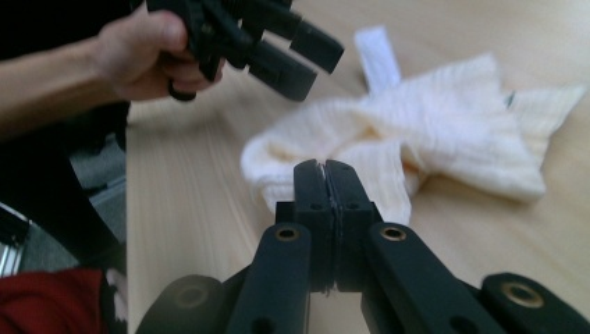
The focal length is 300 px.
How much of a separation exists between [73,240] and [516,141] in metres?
0.570

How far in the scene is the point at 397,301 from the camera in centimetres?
5.5

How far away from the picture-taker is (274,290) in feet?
0.174

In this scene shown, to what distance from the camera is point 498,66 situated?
0.863 feet

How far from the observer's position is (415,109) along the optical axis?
0.207 m

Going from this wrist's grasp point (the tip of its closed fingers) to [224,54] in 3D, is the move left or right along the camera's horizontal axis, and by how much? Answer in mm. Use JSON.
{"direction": "left", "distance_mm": 55}

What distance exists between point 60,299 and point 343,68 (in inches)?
13.42

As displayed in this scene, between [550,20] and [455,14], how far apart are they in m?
0.086

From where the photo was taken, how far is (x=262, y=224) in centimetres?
21.0

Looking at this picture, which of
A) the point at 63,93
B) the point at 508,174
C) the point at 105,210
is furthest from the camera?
the point at 105,210

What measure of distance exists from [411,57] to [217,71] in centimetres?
19.2

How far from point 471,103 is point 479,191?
0.197 ft

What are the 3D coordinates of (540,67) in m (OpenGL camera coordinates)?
(0.204, 0.082, -0.249)

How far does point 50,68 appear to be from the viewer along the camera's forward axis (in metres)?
0.258

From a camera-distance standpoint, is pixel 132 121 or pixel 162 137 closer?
pixel 162 137

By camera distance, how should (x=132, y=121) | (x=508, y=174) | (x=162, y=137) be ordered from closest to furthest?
(x=508, y=174) < (x=162, y=137) < (x=132, y=121)

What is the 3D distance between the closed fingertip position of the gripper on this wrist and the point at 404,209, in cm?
8.5

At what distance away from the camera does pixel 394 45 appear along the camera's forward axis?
32.7 cm

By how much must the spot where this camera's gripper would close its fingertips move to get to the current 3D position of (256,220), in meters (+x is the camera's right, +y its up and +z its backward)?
(-0.035, -0.031, -0.101)

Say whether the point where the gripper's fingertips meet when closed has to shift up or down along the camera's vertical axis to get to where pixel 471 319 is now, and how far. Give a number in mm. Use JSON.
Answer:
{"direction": "down", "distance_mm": 17}

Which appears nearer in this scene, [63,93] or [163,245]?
[163,245]

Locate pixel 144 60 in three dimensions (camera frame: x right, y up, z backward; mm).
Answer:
(-116, 82, -231)

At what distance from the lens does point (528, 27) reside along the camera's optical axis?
11.41 inches

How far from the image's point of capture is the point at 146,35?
211 mm

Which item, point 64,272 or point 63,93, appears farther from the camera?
point 64,272

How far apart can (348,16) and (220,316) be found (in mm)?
425

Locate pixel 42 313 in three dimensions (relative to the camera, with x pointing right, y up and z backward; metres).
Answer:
(-0.203, -0.119, -0.242)
